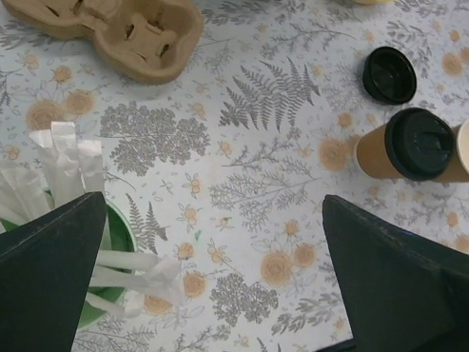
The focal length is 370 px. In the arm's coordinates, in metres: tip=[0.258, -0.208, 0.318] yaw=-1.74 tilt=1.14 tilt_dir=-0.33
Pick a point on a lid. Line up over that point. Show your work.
Lid: pixel (419, 138)
Where the gripper would land: (135, 231)
Error right in the picture ≈ 0.301 m
Error up in the picture ≈ 0.103 m
Picture right, in the arm's axes = (cos(yaw), sin(yaw)) = (cos(-1.74), sin(-1.74)) = (-0.168, -0.986)
Picture up, in the arm's axes = (-sin(yaw), cos(yaw)) = (0.986, -0.168)
Move = error right × picture right + error up × picture up = 0.301 × (-0.168, -0.986) + 0.103 × (0.986, -0.168) = (0.051, -0.314) m
New position = tip + move = (0.258, -0.208) + (0.051, -0.314) = (0.309, -0.522) m
Distance to move = √(0.051² + (-0.314)²) = 0.318 m
Lined up already (within 0.02 m)? 0.318 ≥ 0.02, so no
